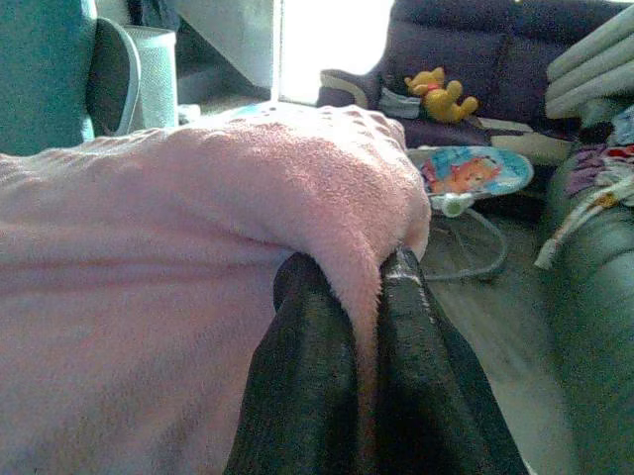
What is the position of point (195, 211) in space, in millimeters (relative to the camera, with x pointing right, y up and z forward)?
(-32, 5, 104)

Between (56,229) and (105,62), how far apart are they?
756 mm

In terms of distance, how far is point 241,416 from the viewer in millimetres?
59

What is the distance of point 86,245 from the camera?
11.2cm

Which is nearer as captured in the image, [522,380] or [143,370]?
[143,370]

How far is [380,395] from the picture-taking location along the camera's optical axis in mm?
62

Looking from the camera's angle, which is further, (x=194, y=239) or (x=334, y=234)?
(x=194, y=239)

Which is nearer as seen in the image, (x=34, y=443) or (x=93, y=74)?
(x=34, y=443)

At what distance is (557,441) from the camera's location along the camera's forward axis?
0.856 m

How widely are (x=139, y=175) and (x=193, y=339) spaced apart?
5.3 cm

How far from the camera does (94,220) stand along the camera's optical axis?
116 mm

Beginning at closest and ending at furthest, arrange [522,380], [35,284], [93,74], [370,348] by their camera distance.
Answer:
[370,348] → [35,284] → [93,74] → [522,380]

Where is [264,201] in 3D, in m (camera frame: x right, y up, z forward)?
(-0.011, 0.007, 0.086)

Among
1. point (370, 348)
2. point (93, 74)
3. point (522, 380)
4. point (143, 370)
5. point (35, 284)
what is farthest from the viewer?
point (522, 380)

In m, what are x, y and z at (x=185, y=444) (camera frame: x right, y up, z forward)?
(-0.027, -0.044, 0.082)

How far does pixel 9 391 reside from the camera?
0.298 feet

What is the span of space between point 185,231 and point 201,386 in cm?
4.0

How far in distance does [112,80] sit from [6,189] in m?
0.702

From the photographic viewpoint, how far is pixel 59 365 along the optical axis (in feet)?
0.310

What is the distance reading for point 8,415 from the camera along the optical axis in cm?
8.7

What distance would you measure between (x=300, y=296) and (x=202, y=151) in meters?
0.060

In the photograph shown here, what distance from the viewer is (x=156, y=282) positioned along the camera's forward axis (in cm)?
10.7
